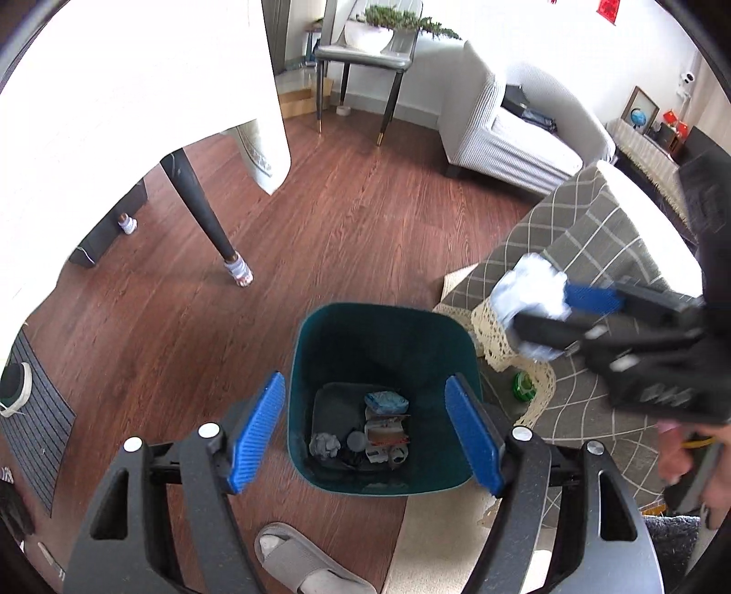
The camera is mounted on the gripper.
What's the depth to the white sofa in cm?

81.1 cm

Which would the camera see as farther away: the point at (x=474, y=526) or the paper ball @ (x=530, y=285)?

the point at (x=474, y=526)

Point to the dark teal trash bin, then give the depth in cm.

(x=319, y=329), 36.4 cm

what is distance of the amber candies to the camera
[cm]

no amber candies in view

